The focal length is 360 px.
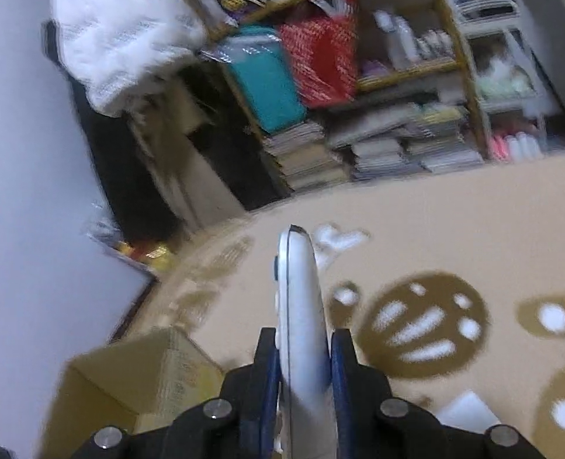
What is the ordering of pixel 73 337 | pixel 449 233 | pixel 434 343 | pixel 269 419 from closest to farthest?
pixel 269 419
pixel 434 343
pixel 449 233
pixel 73 337

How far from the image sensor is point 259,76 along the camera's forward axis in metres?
0.966

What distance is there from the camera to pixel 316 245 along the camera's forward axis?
0.449 metres

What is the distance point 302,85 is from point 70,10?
694 mm

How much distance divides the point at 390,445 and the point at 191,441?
0.142 ft

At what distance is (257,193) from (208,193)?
177 mm

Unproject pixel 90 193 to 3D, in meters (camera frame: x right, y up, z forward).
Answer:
(-0.708, 0.140, 1.189)

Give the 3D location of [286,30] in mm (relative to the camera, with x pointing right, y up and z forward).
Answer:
(2, 542, 876)

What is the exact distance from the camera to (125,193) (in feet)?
3.474

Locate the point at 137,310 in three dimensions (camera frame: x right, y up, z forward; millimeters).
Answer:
(-569, -310, 1298)

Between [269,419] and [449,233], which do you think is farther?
[449,233]

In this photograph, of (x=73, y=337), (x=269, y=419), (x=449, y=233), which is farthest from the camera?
(x=73, y=337)

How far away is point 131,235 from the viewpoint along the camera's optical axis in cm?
111.4

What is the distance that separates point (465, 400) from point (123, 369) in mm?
288

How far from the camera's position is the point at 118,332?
121.4 centimetres

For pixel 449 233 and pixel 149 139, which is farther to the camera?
pixel 149 139

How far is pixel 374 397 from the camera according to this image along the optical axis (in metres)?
0.082

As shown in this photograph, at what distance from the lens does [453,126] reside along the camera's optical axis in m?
0.992

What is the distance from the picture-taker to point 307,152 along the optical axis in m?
1.132

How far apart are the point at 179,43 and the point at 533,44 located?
1142 mm

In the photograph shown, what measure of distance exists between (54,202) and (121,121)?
379mm

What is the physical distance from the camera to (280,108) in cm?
103.5

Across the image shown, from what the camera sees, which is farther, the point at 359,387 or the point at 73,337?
the point at 73,337
